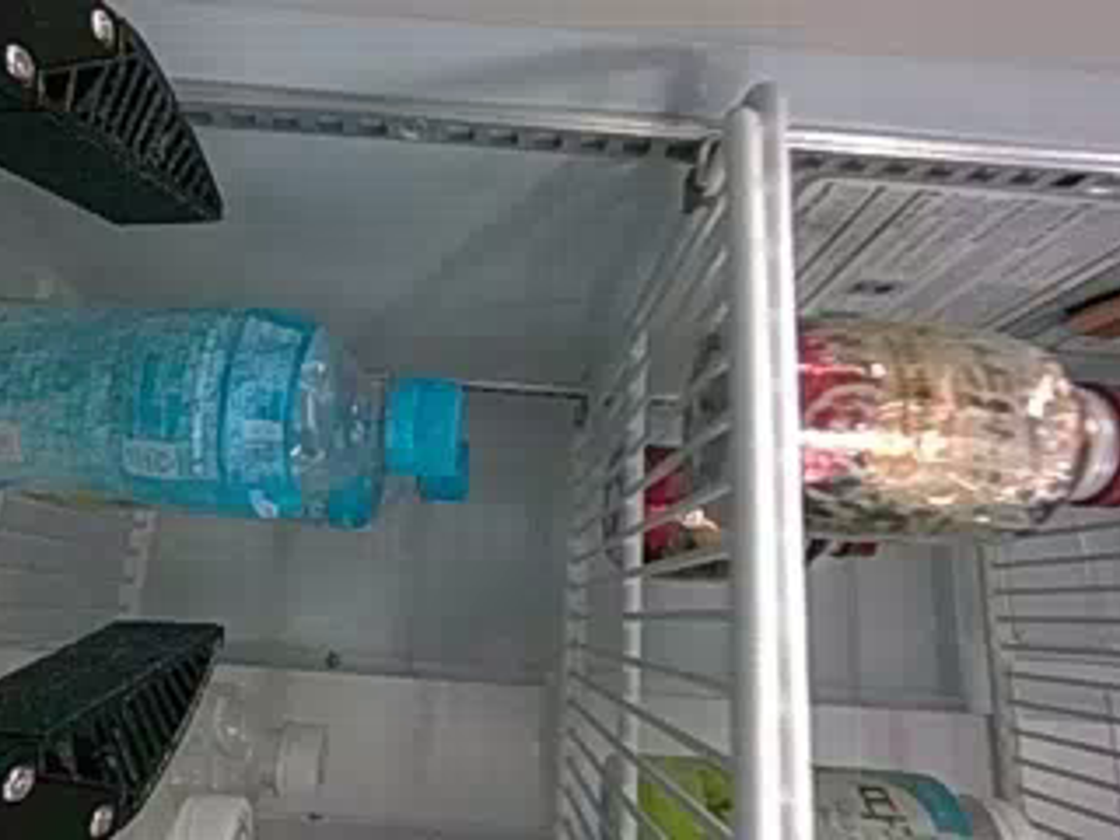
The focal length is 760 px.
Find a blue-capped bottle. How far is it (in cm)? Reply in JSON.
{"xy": [152, 414], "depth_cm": 21.2}
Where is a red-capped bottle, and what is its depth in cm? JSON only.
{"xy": [950, 425], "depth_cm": 19.9}
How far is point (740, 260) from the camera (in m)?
0.180
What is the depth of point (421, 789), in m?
0.467
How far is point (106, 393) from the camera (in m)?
0.213
